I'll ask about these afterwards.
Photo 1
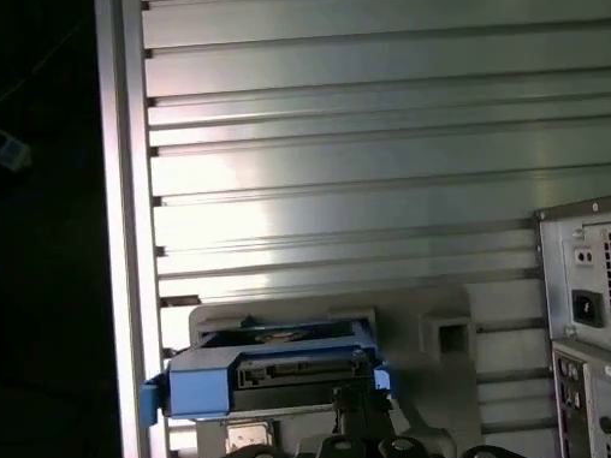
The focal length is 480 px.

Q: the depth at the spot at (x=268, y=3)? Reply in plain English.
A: The range from the camera to the spot at (x=268, y=3) is 38.5 cm.
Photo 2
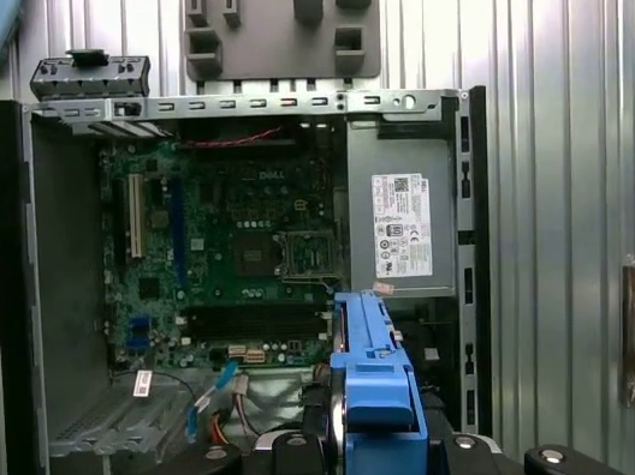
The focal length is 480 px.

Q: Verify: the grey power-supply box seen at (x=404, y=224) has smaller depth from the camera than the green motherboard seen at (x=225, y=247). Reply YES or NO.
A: YES
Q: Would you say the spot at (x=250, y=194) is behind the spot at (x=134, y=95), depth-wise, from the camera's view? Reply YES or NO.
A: YES
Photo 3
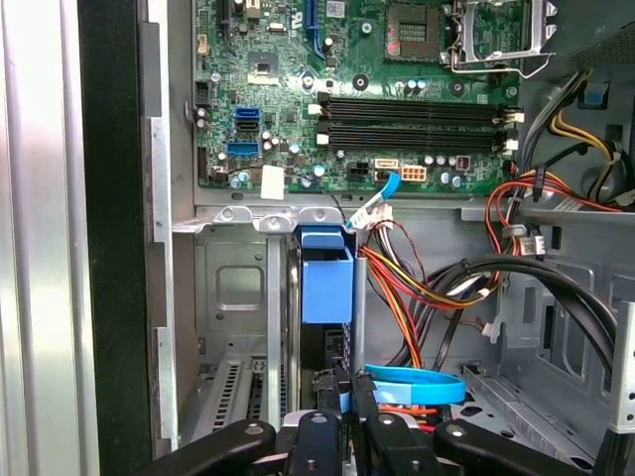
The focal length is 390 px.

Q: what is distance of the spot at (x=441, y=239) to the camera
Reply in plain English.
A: In this image, the depth of the spot at (x=441, y=239) is roughly 32.5 cm.
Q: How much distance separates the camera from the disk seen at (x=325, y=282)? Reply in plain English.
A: The photo places the disk seen at (x=325, y=282) at a depth of 16.3 cm.
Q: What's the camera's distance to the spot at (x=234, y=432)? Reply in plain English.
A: In camera coordinates, the spot at (x=234, y=432) has a depth of 10.4 cm.
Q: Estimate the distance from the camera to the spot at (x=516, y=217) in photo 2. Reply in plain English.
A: From where the picture was taken, the spot at (x=516, y=217) in photo 2 is about 51.3 cm away.
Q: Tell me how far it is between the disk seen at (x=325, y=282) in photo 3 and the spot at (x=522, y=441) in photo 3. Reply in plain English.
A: Straight-line distance, the disk seen at (x=325, y=282) in photo 3 to the spot at (x=522, y=441) in photo 3: 17.8 cm.
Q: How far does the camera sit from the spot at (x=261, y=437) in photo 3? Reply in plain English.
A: Measured from the camera, the spot at (x=261, y=437) in photo 3 is 10.0 cm away.
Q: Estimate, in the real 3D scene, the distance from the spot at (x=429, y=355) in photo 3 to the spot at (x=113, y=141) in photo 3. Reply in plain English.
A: The distance of the spot at (x=429, y=355) in photo 3 from the spot at (x=113, y=141) in photo 3 is about 29.0 cm.
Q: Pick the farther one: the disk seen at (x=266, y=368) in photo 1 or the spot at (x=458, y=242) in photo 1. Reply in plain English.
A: Between the disk seen at (x=266, y=368) in photo 1 and the spot at (x=458, y=242) in photo 1, the object deeper in the scene is the spot at (x=458, y=242) in photo 1.
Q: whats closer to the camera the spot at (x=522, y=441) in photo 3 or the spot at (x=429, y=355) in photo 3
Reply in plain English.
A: For the spot at (x=522, y=441) in photo 3 versus the spot at (x=429, y=355) in photo 3, closer to the camera is the spot at (x=522, y=441) in photo 3.
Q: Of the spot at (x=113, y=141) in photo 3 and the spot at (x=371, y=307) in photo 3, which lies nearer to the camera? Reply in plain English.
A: Between the spot at (x=371, y=307) in photo 3 and the spot at (x=113, y=141) in photo 3, the nearer to the camera turns out to be the spot at (x=113, y=141) in photo 3.
